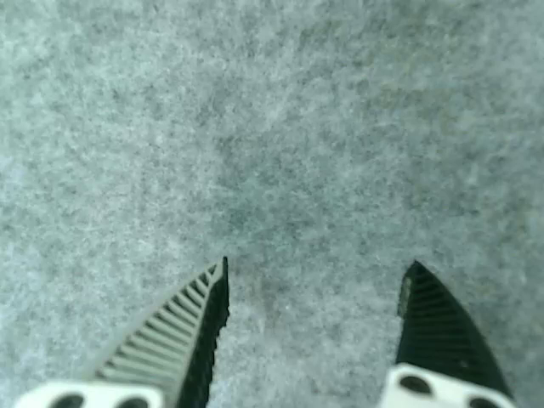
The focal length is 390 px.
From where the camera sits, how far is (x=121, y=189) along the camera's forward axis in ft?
0.492

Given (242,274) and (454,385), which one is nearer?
(454,385)

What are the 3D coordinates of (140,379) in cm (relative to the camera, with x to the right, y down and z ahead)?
(-2.5, 3.6, 7.8)

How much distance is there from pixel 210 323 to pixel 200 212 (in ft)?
0.183

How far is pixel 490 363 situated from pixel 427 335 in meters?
0.013

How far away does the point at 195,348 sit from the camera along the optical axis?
8.7 centimetres

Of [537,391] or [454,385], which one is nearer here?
[454,385]

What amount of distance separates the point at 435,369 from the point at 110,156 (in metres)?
0.128

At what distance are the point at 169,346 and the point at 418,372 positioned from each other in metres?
0.052

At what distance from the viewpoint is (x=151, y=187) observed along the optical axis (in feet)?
0.490

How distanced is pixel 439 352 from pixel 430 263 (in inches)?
2.44

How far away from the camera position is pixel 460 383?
0.244 feet

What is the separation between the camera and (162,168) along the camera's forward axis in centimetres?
14.9

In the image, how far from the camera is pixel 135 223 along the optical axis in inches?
5.93

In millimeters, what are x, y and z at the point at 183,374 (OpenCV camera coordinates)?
(-16, 35, 79)

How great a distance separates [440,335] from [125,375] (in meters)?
0.070

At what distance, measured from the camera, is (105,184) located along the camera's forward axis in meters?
0.150

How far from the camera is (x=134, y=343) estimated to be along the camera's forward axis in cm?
8.8

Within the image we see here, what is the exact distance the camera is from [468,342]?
8.8 cm

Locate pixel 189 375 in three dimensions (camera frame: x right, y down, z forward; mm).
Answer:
(-16, 37, 83)
